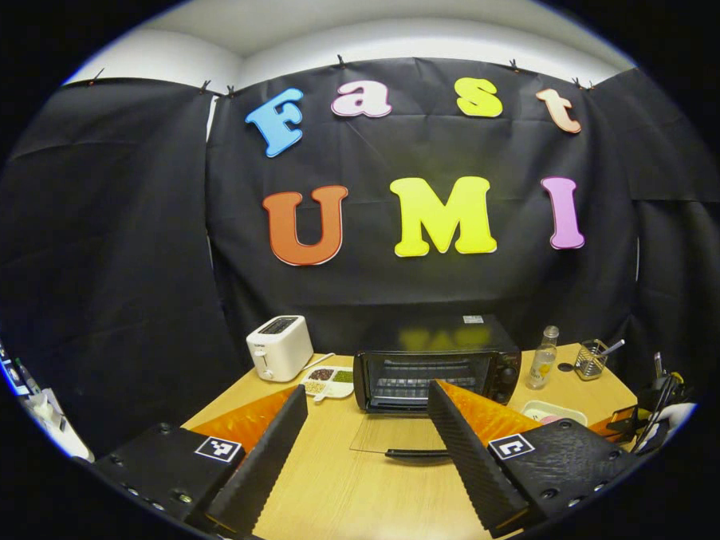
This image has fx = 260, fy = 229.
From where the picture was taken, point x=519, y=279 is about 72.5 cm away.
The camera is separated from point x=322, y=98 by 77.4 cm.
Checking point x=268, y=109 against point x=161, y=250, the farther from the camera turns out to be point x=268, y=109.
